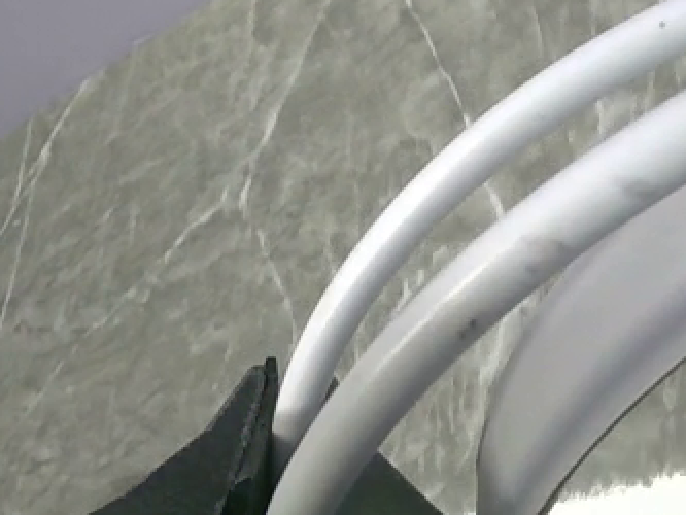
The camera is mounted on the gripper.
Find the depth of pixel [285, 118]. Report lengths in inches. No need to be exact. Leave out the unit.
18
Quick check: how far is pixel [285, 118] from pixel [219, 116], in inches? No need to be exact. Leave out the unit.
2
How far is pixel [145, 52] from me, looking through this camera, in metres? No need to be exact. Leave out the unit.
0.56
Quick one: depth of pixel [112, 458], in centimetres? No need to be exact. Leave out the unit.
47
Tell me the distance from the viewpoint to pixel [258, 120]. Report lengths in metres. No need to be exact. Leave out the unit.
0.48
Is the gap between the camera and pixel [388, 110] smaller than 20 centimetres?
no
